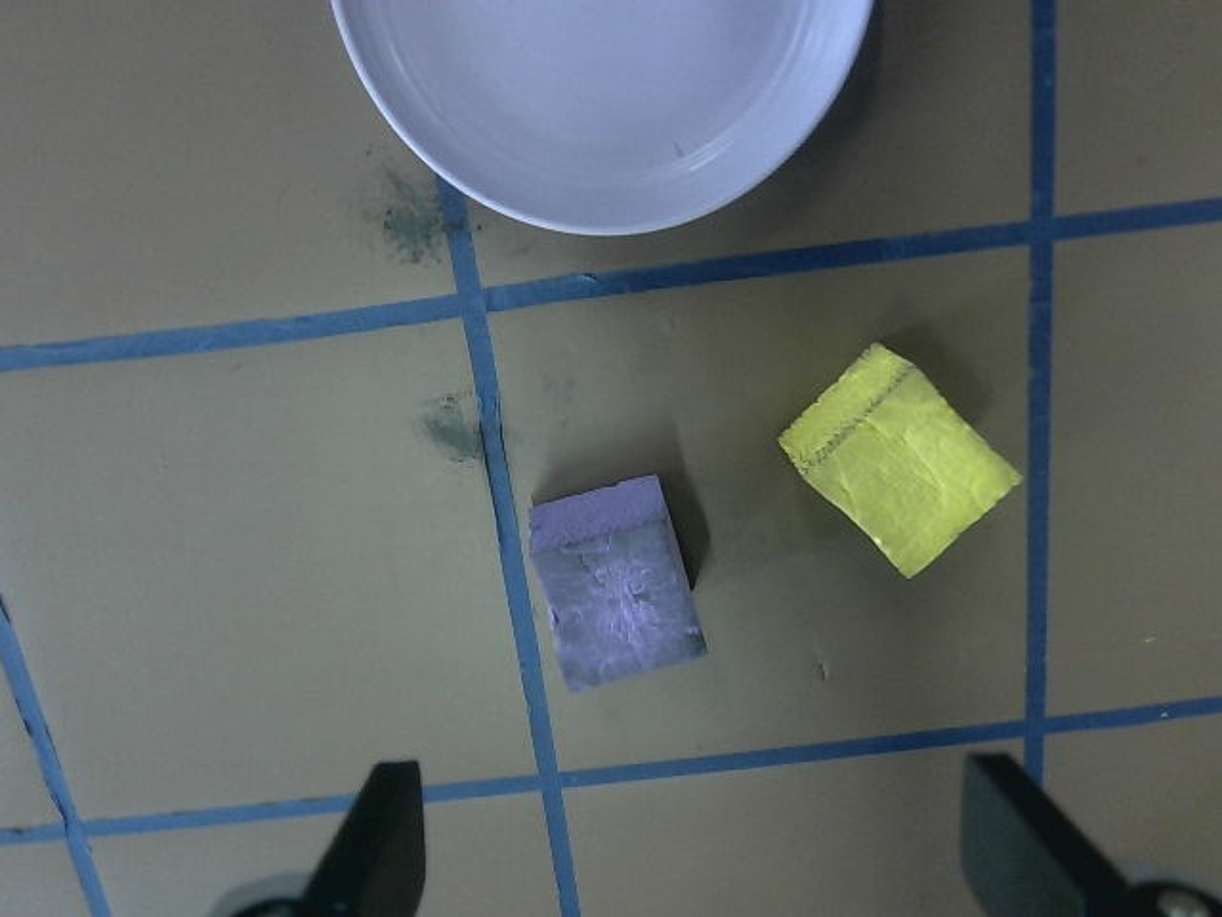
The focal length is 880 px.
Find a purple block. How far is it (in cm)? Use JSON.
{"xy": [604, 549], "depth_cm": 34.2}
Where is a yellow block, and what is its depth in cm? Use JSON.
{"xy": [881, 444], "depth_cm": 33.1}
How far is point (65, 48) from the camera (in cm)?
34.3
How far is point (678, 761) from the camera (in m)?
0.435
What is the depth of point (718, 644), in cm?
41.7
